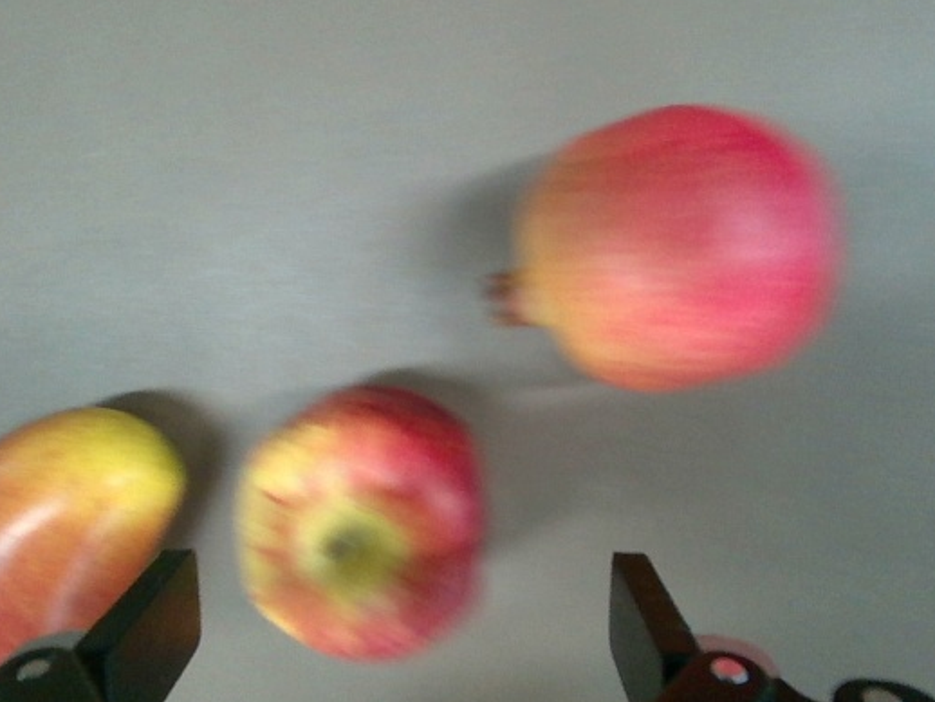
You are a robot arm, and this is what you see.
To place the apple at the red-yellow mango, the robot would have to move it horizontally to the left in the image.
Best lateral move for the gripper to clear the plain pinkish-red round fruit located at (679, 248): left.
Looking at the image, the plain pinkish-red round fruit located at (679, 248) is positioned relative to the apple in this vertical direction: up.
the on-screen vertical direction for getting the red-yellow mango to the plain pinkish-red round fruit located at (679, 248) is up
